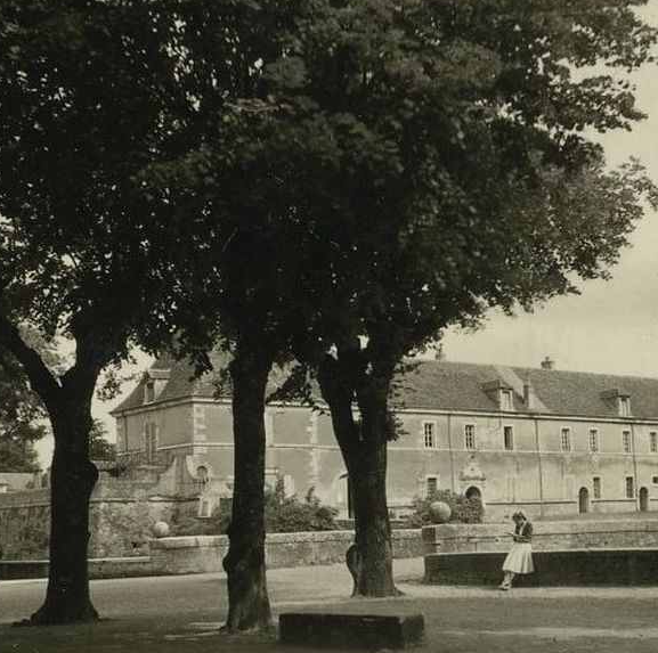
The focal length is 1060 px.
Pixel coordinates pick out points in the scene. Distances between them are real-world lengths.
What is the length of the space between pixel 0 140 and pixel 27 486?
58824 millimetres

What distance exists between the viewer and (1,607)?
2068cm

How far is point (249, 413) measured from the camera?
13.4 meters

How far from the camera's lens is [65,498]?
53.5ft

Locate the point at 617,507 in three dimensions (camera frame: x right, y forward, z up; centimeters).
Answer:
(1972, 7151, -1239)

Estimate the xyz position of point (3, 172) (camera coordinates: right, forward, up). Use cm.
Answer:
(-387, 1270, 183)

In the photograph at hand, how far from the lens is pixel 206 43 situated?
11433 millimetres

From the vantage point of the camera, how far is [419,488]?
62586 mm

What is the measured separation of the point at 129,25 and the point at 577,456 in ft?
209

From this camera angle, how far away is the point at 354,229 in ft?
37.2

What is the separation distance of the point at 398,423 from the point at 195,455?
1446 inches

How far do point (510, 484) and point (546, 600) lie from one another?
5009cm

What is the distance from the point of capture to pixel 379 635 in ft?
35.5

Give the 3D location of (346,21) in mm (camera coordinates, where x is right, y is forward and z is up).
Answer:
(158, 9782, 2814)

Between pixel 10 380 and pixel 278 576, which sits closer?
pixel 10 380

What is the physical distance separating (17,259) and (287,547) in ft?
50.0

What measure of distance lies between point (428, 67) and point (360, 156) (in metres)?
1.20

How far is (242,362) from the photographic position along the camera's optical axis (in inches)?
527

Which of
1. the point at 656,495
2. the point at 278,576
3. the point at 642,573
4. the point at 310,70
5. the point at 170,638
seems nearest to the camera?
the point at 310,70

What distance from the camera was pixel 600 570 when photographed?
2006cm

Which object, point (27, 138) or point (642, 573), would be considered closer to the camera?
point (27, 138)

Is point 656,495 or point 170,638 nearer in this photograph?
point 170,638

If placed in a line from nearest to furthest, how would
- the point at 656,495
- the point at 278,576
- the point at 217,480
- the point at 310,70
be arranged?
the point at 310,70 < the point at 278,576 < the point at 217,480 < the point at 656,495
